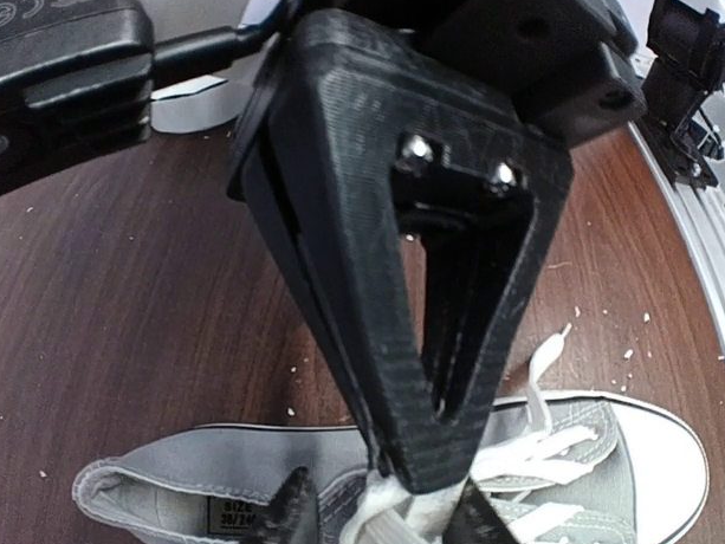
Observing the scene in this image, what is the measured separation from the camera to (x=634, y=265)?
0.747 ft

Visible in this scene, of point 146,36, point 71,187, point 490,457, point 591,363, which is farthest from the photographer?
point 71,187

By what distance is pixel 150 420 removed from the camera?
0.571 ft

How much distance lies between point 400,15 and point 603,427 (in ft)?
0.509

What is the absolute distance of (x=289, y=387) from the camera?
0.187m

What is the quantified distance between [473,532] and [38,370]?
9.93 inches

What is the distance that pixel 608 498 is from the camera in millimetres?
108

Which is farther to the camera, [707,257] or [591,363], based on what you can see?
[707,257]

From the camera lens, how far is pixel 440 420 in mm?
73

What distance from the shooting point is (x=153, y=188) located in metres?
0.265

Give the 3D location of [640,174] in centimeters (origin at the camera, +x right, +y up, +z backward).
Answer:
(24.0, 8.6, -28.1)

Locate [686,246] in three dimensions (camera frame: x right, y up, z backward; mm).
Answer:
(251, 21, -238)

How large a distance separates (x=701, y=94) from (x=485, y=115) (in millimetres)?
379

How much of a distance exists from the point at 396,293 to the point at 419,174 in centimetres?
2.0

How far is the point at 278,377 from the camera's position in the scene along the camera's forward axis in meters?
0.189

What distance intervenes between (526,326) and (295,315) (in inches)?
4.95

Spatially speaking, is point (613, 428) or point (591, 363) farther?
point (591, 363)

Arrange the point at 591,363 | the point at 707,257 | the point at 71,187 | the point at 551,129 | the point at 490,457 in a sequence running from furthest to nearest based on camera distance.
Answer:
the point at 71,187, the point at 707,257, the point at 591,363, the point at 490,457, the point at 551,129

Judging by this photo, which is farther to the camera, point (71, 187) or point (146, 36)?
point (71, 187)

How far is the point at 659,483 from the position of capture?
0.110 metres

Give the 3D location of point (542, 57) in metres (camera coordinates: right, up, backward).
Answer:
(0.034, 0.041, -0.063)

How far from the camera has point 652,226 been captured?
9.76 inches

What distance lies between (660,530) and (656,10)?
39.2 centimetres
